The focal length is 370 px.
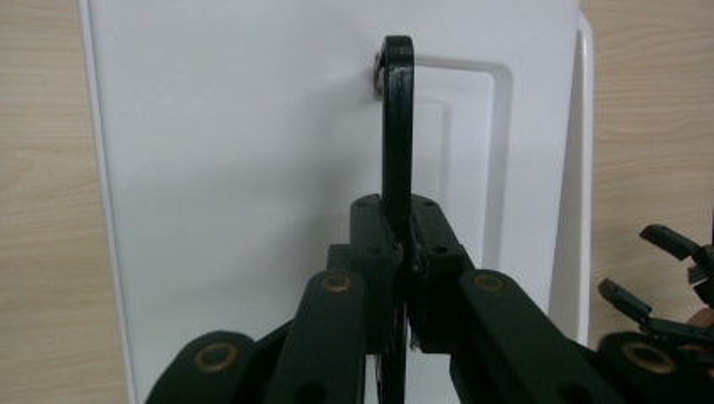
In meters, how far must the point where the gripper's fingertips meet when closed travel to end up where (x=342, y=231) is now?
0.057

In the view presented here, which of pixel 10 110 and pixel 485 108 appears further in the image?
pixel 10 110

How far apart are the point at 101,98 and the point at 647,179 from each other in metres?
0.505

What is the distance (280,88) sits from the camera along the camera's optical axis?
144mm

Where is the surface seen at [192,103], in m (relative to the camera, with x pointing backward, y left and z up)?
(-0.136, 0.061, 0.037)

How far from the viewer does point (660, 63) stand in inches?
15.59

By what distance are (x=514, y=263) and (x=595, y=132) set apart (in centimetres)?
28.1

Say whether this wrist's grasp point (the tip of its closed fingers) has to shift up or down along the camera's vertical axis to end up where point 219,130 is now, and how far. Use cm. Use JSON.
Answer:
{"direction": "up", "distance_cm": 3.6}

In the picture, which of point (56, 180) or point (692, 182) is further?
point (692, 182)

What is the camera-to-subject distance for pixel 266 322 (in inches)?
6.68

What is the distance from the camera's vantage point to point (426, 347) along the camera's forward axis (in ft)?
0.269

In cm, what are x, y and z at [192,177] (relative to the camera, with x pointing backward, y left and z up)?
(-14.5, 6.6, 1.0)

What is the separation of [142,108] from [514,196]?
0.540 feet

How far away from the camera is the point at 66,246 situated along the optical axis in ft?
0.878

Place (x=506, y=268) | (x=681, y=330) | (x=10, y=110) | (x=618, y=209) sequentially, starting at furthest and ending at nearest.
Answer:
(x=618, y=209) > (x=681, y=330) > (x=10, y=110) > (x=506, y=268)

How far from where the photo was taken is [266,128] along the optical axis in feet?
0.487

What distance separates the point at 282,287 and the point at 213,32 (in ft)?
0.354

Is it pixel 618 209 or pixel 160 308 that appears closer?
pixel 160 308

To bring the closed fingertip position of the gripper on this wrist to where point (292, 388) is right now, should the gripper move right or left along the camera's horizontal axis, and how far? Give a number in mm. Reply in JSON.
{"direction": "left", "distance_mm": 18}

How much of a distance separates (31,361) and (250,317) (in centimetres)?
22.8

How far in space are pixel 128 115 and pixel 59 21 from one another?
7.89 inches

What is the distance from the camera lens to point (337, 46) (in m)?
0.145

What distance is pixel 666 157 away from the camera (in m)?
0.415

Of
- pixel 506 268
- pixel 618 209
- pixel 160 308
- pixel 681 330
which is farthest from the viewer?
pixel 618 209

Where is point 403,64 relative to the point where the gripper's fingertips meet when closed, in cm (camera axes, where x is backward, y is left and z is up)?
(3.0, -0.1, 3.9)

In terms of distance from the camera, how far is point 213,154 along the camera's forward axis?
0.145m

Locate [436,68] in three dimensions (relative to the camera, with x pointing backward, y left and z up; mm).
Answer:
(-164, -36, 60)
